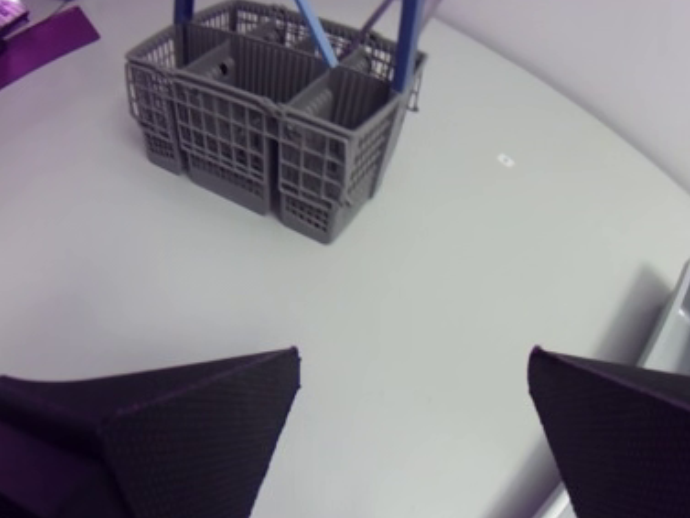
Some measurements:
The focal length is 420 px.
Q1. Let me know the depth of the spot at column 599, row 480.
(1) 3.4 inches (2) 2.4 inches (3) 6.9 inches (4) 4.8 inches
A1. 2

Q2. Let me know the depth of the basket at column 275, row 112.
(1) 20.2 inches (2) 14.1 inches (3) 9.9 inches
A2. 3

Q3. Let me know the depth of the spot at column 149, row 246.
(1) 7.7 inches (2) 12.6 inches
A3. 2

Q4. Let me know the depth of the spot at column 648, row 143.
(1) 9.5 inches (2) 4.5 inches (3) 20.1 inches
A4. 3

